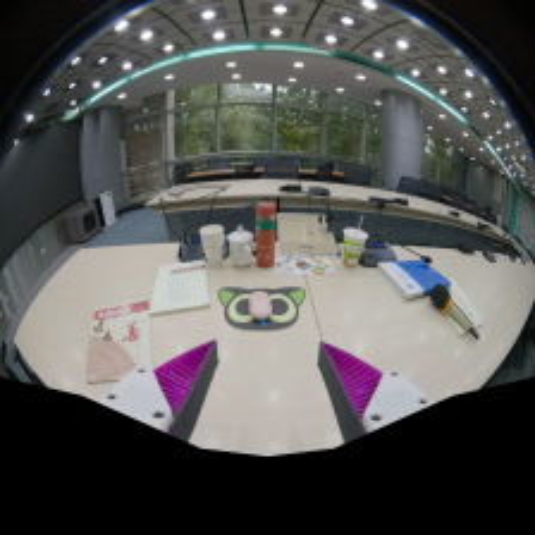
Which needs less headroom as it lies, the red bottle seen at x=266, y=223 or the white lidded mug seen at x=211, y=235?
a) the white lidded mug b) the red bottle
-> a)
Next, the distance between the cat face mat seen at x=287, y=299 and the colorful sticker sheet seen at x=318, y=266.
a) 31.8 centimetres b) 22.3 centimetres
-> b)
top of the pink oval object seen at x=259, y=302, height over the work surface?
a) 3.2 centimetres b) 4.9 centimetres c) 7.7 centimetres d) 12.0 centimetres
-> a)
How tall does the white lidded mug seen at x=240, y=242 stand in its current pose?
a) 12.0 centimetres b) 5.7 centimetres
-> a)
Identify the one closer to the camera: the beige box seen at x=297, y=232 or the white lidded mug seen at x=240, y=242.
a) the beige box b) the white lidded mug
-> b)
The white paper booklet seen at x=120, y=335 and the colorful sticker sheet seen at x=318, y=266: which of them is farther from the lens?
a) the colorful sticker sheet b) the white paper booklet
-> a)
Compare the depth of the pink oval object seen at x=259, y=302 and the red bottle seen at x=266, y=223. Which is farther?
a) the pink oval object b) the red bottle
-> b)
